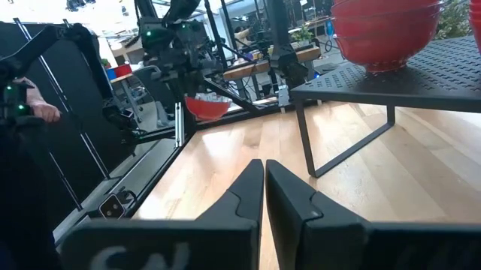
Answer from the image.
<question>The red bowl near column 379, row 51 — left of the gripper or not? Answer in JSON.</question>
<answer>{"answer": false}</answer>
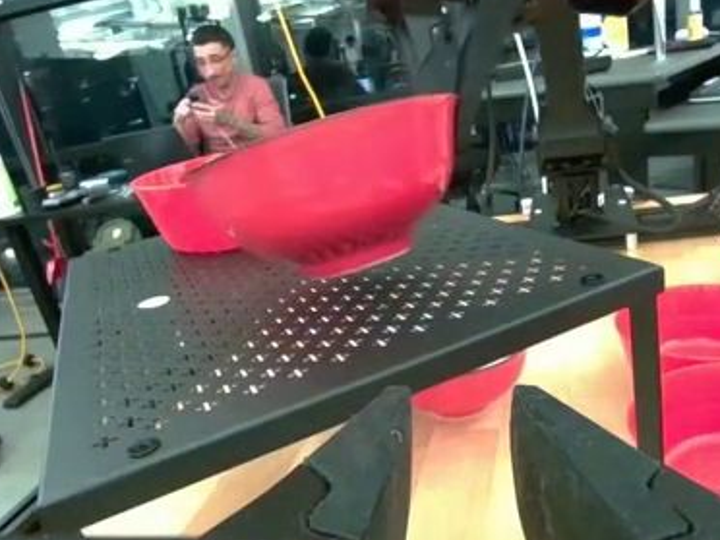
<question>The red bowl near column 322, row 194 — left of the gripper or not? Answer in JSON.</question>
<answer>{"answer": true}</answer>
